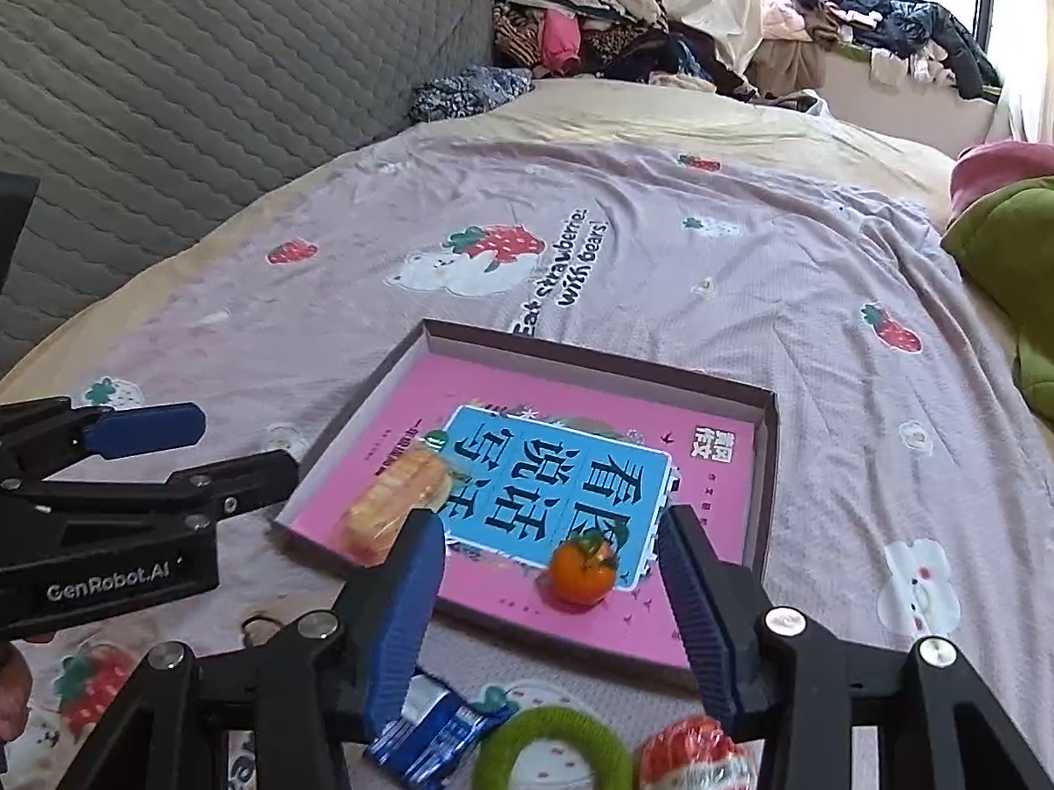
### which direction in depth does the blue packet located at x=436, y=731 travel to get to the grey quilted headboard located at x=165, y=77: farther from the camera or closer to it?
farther

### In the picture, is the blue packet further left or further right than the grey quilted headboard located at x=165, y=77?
right

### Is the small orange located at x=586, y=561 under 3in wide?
yes

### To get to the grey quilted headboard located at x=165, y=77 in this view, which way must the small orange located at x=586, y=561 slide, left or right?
left

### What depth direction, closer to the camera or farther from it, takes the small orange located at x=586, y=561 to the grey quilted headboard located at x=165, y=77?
farther

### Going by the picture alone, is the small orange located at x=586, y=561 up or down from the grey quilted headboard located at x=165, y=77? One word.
down

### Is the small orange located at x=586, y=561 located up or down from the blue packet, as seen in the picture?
up

